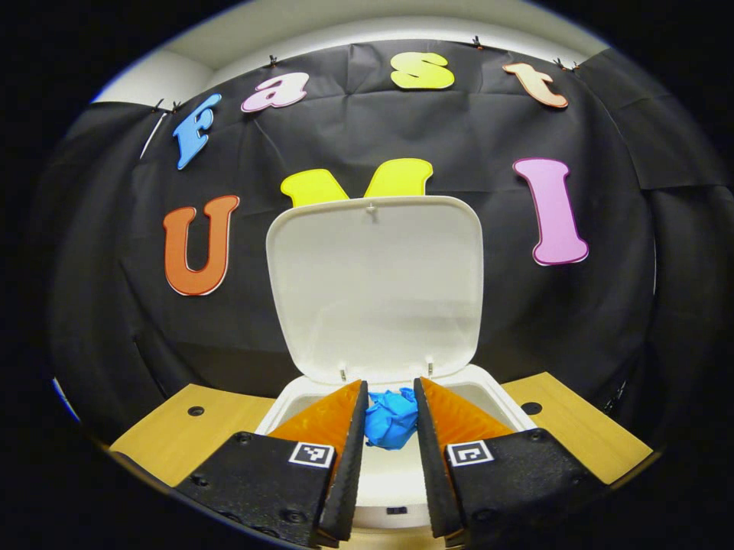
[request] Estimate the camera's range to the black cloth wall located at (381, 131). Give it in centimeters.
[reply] 49.2 centimeters
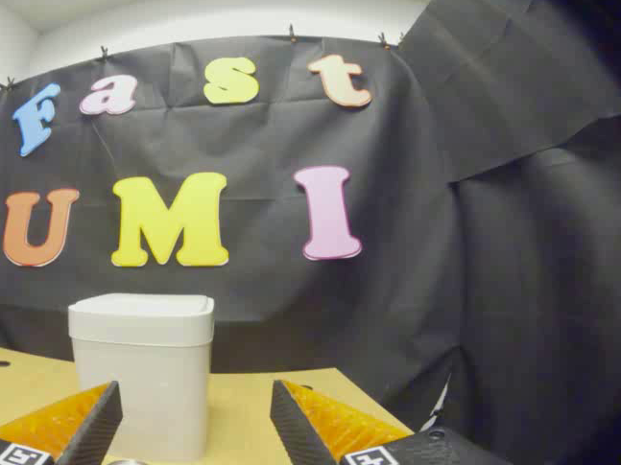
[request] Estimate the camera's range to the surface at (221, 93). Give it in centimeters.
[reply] 94.3 centimeters
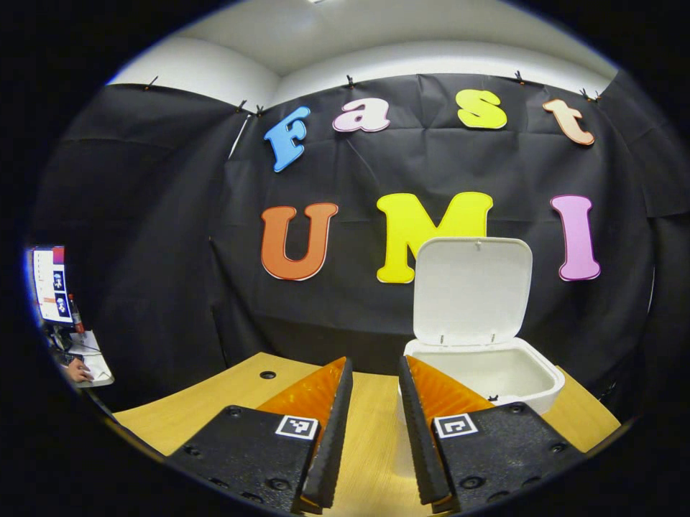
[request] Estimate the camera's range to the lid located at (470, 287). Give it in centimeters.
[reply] 29.5 centimeters
